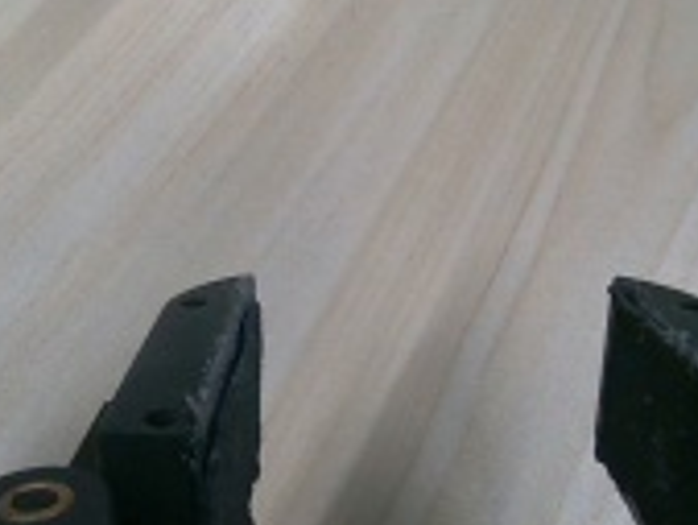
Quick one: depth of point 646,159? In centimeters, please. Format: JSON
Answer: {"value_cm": 16.1}
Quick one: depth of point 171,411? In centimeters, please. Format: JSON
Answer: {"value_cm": 7.3}
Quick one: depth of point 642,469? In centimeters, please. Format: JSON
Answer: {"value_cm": 9.0}
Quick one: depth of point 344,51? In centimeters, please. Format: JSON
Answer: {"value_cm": 16.3}
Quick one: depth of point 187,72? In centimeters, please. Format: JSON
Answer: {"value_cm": 15.7}
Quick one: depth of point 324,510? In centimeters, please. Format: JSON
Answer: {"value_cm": 12.7}
